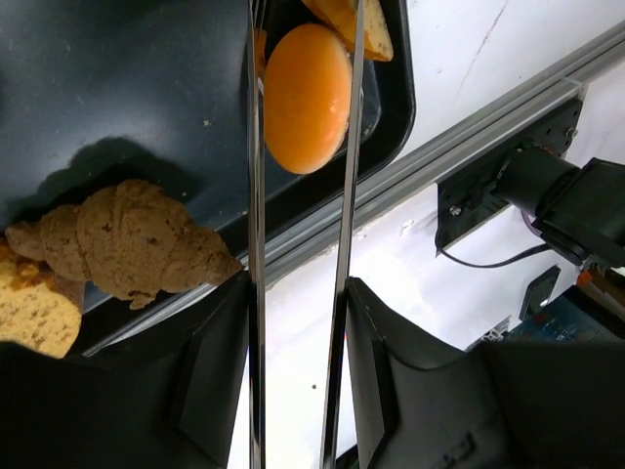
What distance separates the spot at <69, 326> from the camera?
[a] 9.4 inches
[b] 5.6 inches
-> a
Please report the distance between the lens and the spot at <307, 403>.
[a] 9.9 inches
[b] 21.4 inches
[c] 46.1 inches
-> b
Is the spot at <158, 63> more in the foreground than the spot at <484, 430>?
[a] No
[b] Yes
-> a
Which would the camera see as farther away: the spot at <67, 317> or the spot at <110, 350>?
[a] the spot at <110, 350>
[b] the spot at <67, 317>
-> b
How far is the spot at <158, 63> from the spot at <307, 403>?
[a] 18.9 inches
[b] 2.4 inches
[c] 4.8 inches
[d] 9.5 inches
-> a
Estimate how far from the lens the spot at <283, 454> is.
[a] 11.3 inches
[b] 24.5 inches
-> b
